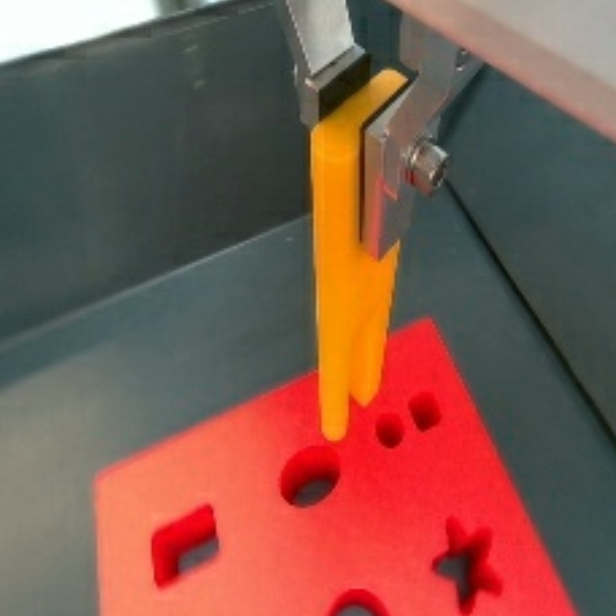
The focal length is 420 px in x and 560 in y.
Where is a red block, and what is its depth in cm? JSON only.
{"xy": [422, 493], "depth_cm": 24.6}
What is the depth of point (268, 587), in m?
0.224
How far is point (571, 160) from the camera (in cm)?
34.3
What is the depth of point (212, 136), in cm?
34.6
